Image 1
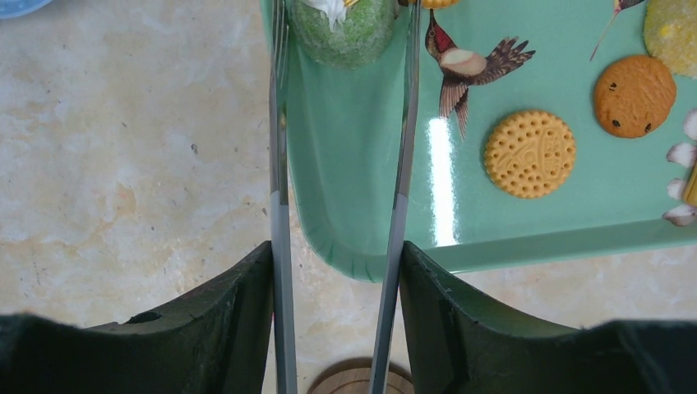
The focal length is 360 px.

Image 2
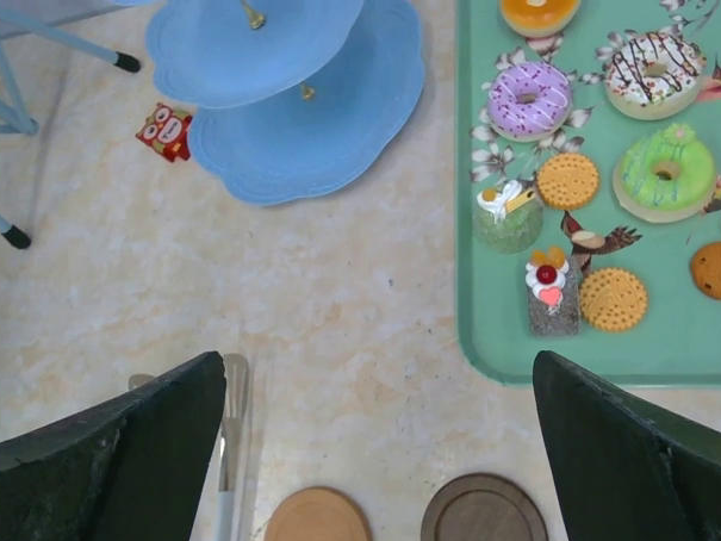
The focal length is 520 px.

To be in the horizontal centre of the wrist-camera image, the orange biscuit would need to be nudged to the left.
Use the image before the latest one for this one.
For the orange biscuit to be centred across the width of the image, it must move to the left.
